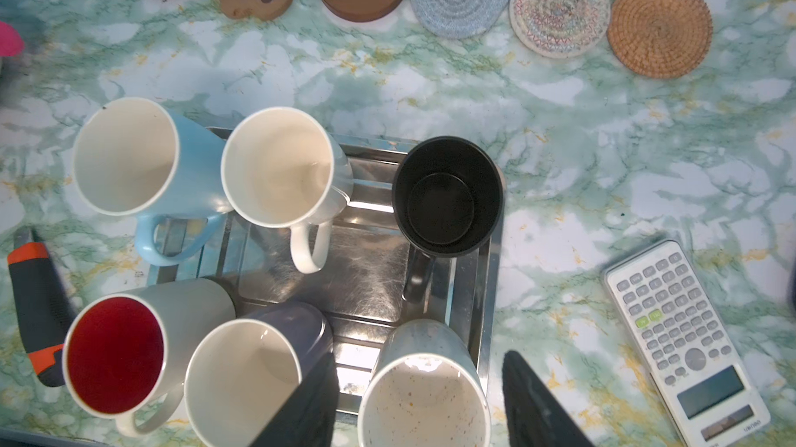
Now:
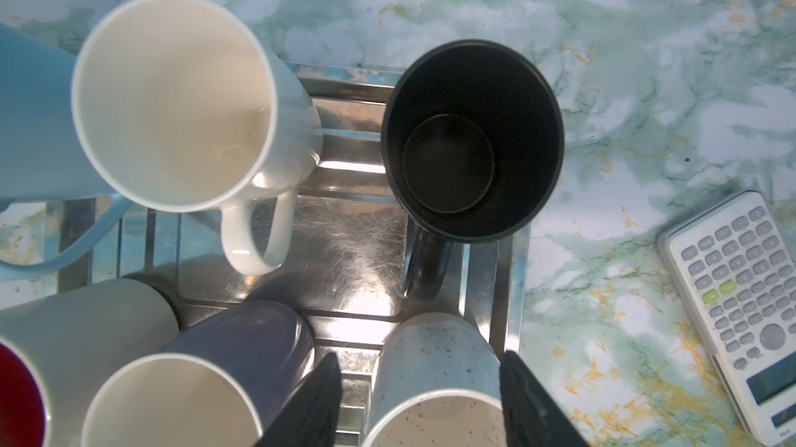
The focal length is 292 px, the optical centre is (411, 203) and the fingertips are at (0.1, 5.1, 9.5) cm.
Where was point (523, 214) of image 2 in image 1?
[477, 242]
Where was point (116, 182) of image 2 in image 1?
[238, 209]
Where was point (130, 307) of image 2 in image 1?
[207, 298]
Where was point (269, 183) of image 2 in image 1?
[320, 213]
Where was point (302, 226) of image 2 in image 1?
[332, 248]
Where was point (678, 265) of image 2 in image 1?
[615, 295]
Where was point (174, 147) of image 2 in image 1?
[263, 188]
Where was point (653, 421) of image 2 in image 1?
[604, 429]
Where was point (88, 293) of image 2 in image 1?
[179, 285]
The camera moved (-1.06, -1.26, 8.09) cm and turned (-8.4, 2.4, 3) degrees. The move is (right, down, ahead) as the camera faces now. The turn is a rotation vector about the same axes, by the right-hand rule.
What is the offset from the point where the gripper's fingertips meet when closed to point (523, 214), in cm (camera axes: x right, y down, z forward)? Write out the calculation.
Same point in image 1: (477, 242)
Lens distortion: small
Corrected for the turn = (477, 242) rotated by (8.4, -2.4, -3) degrees = (465, 196)
Parallax in x = 465 - 523 = -58 px
Pixels from centre = 465 - 411 = 54 px
Depth = (focal length · move right - pixels from centre · move ahead) / parallax = (292 · (-1.06) - 54 · 8.09) / (-58) = (-309.52 - 436.86) / (-58) = -746.38 / (-58) = 12.9 cm
Right of the camera = (x - centre x) · depth / focal length = (523 - 411) · 12.9 / 292 = 4.9 cm
Down from the camera = (y - centre y) · depth / focal length = (214 - 203) · 12.9 / 292 = 0.5 cm
From the fingertips = (right, down, depth) - fingertips = (4.9, 0.5, 12.9) - (0.1, 5.1, 9.5) = (4.8, -4.6, 3.4) cm
Between the fingers? no
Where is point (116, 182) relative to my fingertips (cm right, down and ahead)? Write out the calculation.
Same point in image 1: (238, 209)
Lens distortion: small
Corrected for the turn = (238, 209) rotated by (8.4, -2.4, -3) degrees = (219, 175)
Parallax in x = 219 - 116 = 103 px
Pixels from centre = 219 - 411 = -192 px
Depth = (focal length · move right - pixels from centre · move ahead) / parallax = (292 · (-1.06) - (-192) · 8.09) / 103 = (-309.52 - (-1553.28)) / 103 = 1243.76 / 103 = 12.1 cm
Right of the camera = (x - centre x) · depth / focal length = (116 - 411) · 12.1 / 292 = -12.2 cm
Down from the camera = (y - centre y) · depth / focal length = (182 - 203) · 12.1 / 292 = -0.9 cm
From the fingertips = (right, down, depth) - fingertips = (-12.2, -0.9, 12.1) - (0.1, 5.1, 9.5) = (-12.3, -6.0, 2.6) cm
Between the fingers? no
